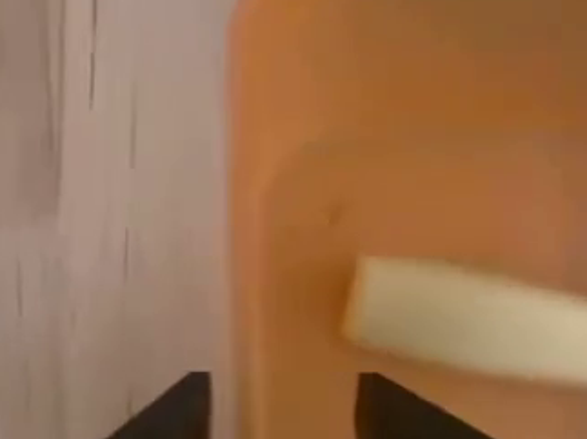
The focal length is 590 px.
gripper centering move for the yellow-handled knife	right 5.7 cm, up 0.3 cm
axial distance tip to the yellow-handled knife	1.2 cm
